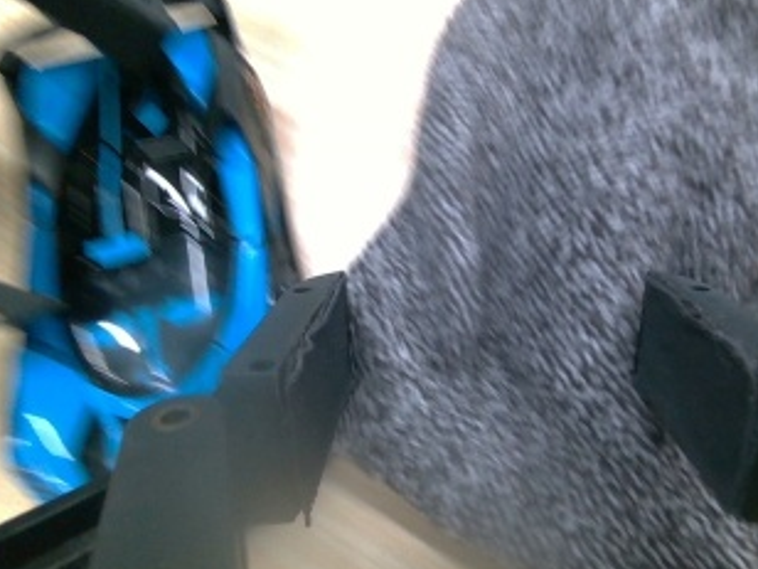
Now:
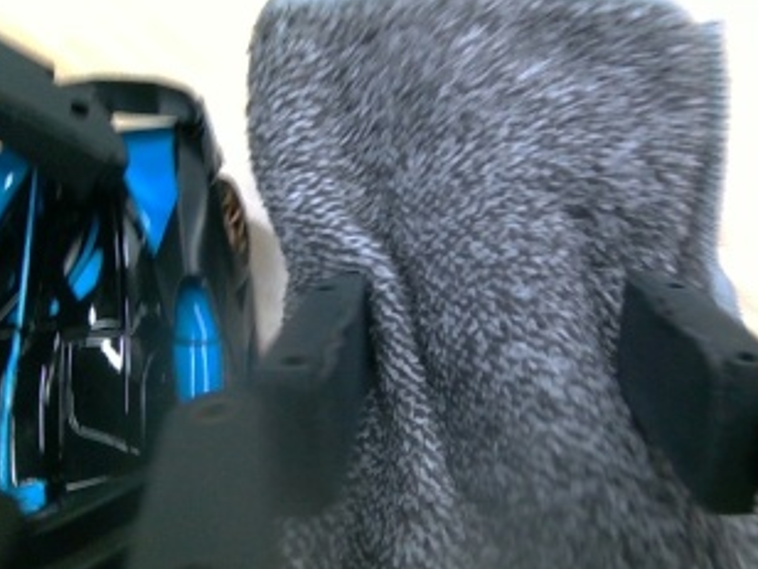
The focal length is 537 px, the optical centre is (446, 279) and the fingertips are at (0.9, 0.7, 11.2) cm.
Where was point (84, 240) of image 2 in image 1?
[154, 106]
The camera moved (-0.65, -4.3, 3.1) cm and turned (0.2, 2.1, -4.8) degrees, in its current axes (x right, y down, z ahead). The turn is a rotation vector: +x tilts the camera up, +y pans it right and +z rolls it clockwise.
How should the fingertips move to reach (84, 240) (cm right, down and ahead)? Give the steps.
In image 1: (154, 106)
Lens distortion: small
Without the rotation = (154, 106) rotated by (-0.2, -2.1, 4.8) degrees = (144, 79)
Disparity in y = 79 − 240 = -161 px
Pixels from centre = 79 − 279 = -200 px
Depth = (focal length × move down − pixels from centre × move ahead) / disparity = (537 × (-4.3) − (-200) × 3.1) / (-161) = (-2309.1 − (-620)) / (-161) = -1689.1 / (-161) = 10.5 cm
Right of the camera = (x − centre x) × depth / focal length = (84 − 446) × 10.5 / 537 = -7.1 cm
Down from the camera = (y − centre y) × depth / focal length = (240 − 279) × 10.5 / 537 = -0.8 cm
Offset = (right, down, depth) − fingertips = (-7.1, -0.8, 10.5) − (0.9, 0.7, 11.2) = (-8.0, -1.5, -0.7) cm
Would closing now pinch that exact spot? no
